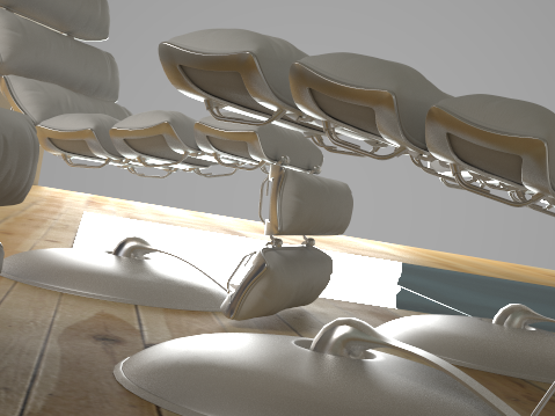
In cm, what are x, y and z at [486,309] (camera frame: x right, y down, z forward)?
(64, 31, 317)

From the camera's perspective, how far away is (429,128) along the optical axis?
1.02 m

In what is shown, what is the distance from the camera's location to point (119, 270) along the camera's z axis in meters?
2.03

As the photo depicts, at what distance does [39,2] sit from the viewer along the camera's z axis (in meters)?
2.18

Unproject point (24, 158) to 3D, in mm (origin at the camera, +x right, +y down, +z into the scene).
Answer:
(-300, -60, 1226)

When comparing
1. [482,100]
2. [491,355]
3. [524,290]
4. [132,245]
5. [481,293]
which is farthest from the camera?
[524,290]

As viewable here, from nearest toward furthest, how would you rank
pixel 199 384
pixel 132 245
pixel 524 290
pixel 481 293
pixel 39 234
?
pixel 199 384 → pixel 132 245 → pixel 39 234 → pixel 481 293 → pixel 524 290

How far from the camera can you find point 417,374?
4.20ft

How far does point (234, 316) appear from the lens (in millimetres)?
1852

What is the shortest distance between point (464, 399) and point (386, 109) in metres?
0.40

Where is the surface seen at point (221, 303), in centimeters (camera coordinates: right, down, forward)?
(-11, 19, 208)

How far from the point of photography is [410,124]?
42.6 inches

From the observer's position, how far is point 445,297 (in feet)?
11.2

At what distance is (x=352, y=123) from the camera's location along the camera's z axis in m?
1.14

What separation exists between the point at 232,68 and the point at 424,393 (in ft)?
1.43

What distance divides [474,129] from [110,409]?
0.48m

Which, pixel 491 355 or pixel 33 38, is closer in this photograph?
pixel 491 355

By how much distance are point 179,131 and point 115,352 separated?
2.01ft

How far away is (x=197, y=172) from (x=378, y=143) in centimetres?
93

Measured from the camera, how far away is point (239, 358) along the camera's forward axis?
122cm

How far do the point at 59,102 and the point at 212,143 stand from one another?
1.16 feet

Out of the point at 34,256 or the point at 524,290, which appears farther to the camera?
the point at 524,290

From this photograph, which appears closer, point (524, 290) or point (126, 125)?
point (126, 125)
